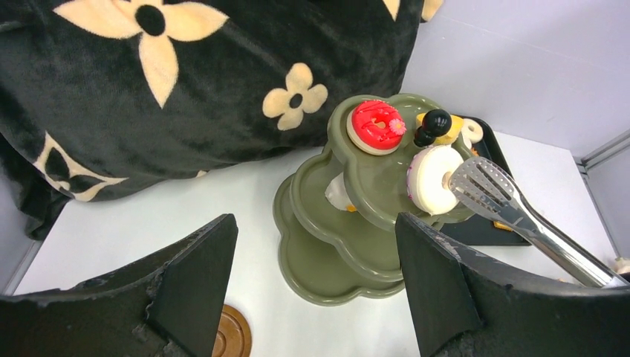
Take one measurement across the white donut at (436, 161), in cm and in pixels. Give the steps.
Real span: about 6.7 cm
Edges: (429, 213), (437, 146)
Span in pixels = sqrt((437 - 429)^2 + (213 - 146)^2) = 67 px
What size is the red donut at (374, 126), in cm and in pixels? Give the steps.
Real span: about 6.4 cm
Edges: (351, 114), (401, 141)
Span in pixels = sqrt((401 - 351)^2 + (141 - 114)^2) = 57 px
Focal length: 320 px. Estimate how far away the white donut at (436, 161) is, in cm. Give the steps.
Depth = focal length * real span / span in pixels = 320 * 6.7 / 67 = 32.0 cm
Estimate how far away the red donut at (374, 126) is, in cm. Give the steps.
Depth = focal length * real span / span in pixels = 320 * 6.4 / 57 = 35.9 cm
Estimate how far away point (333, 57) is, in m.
0.472
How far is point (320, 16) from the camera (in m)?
0.444
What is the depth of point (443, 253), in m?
0.094
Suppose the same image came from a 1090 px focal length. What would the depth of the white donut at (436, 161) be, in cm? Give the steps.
Depth = focal length * real span / span in pixels = 1090 * 6.7 / 67 = 109.0 cm
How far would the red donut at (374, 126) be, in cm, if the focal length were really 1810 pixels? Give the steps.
Depth = focal length * real span / span in pixels = 1810 * 6.4 / 57 = 203.2 cm
